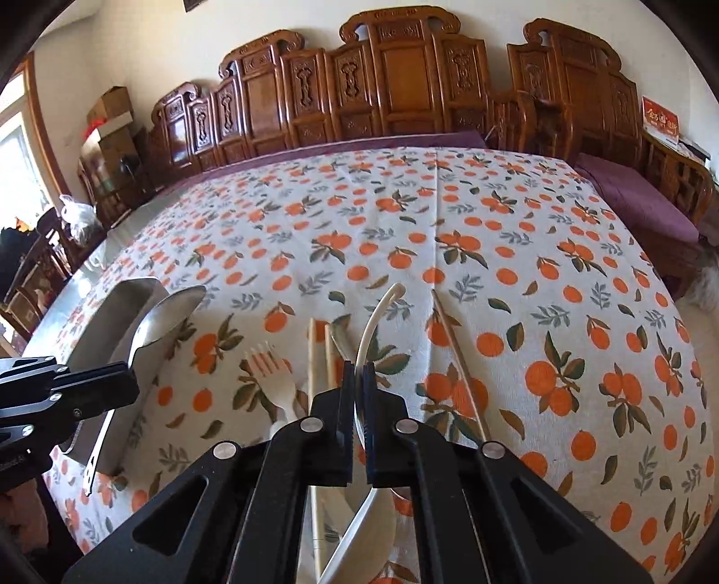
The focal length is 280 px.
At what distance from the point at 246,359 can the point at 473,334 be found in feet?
0.588

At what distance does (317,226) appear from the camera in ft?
1.099

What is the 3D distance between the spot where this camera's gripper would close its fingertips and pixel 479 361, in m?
0.094

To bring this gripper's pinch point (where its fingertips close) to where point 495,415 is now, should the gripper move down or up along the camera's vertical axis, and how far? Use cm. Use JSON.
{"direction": "down", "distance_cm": 3.3}

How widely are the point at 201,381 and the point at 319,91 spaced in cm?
128.9

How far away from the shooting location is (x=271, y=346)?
216mm

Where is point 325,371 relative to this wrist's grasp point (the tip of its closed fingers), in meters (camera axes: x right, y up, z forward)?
(-0.024, -0.012, 0.063)

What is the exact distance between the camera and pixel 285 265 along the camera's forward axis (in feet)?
0.951

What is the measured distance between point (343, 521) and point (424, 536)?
0.105 m

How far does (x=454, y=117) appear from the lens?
90.5 centimetres

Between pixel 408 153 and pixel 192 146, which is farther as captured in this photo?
pixel 192 146

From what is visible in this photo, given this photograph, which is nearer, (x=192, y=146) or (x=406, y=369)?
(x=406, y=369)

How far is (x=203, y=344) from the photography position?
0.756 ft

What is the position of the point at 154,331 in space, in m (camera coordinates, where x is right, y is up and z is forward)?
(-0.099, -0.014, 0.108)

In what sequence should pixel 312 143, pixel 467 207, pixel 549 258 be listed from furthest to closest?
pixel 312 143
pixel 467 207
pixel 549 258

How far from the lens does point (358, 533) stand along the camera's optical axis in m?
0.111

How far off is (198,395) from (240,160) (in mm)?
1470

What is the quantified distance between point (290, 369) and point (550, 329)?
203 mm

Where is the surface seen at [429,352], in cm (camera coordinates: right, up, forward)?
(5.0, -3.5, 18.8)

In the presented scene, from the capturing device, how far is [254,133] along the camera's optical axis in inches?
45.96

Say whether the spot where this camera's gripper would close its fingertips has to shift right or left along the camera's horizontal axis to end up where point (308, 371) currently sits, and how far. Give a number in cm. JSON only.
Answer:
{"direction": "left", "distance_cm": 3.7}

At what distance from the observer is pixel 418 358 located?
18.6 centimetres

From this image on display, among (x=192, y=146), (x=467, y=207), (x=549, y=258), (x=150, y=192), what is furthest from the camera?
(x=150, y=192)

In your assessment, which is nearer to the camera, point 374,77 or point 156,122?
point 374,77

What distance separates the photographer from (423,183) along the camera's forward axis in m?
0.375

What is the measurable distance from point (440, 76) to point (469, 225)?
101.9 centimetres

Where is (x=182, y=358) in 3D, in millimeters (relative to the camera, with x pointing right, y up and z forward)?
(-167, -53, 223)
